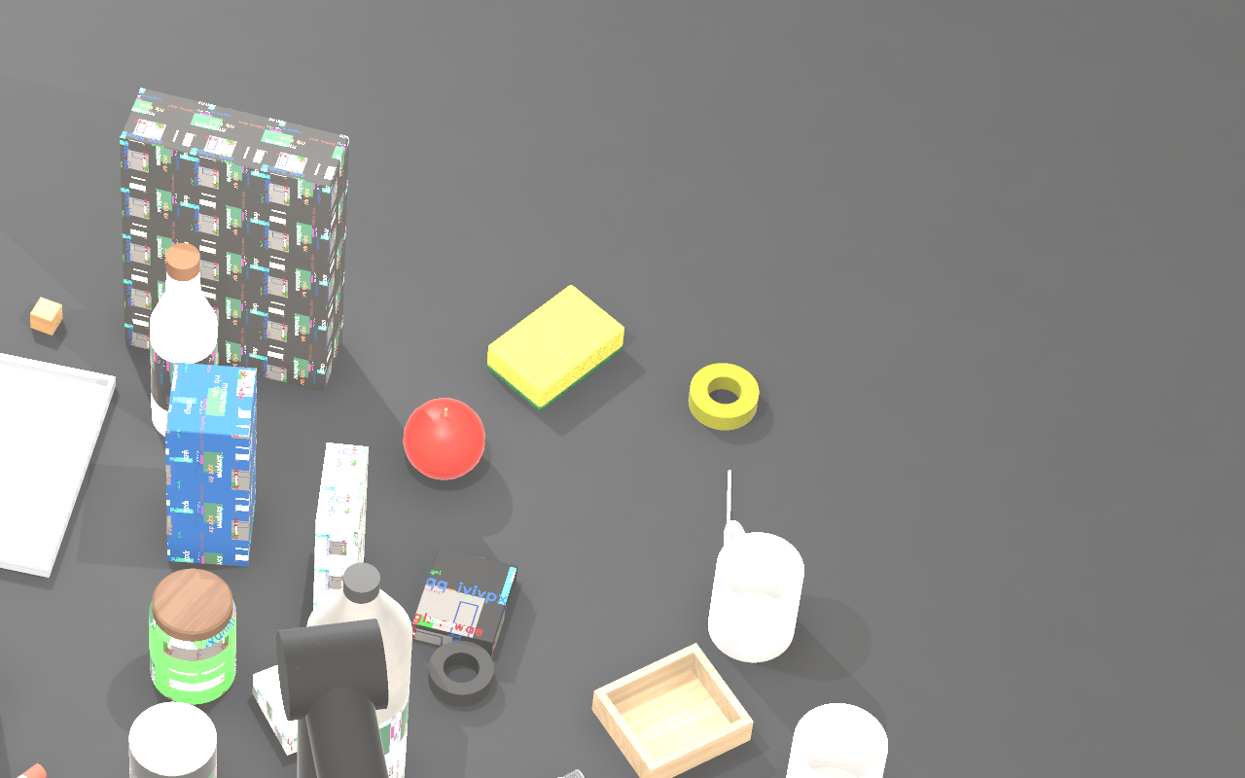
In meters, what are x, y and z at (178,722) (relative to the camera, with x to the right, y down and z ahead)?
(-0.375, 0.281, 3.895)

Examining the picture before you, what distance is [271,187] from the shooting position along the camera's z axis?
4.046 m

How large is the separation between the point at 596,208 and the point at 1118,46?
57.3cm

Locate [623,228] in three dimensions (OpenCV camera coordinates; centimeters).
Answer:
(0.1, -15.4, 440.4)

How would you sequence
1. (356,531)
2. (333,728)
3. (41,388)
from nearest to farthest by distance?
(333,728)
(356,531)
(41,388)

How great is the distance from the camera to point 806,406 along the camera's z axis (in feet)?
14.067

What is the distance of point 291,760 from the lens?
13.157 ft

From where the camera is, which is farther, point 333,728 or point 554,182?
point 554,182

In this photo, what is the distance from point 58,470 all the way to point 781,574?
66.2cm

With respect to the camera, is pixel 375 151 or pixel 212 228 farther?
pixel 375 151

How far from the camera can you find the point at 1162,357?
4.352m

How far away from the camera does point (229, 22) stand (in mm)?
4529

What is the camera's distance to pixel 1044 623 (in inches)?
163.56

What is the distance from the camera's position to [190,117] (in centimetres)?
406.3

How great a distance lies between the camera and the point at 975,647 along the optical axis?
4133mm

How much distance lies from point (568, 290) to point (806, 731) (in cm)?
55.3

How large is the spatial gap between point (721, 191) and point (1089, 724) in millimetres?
681
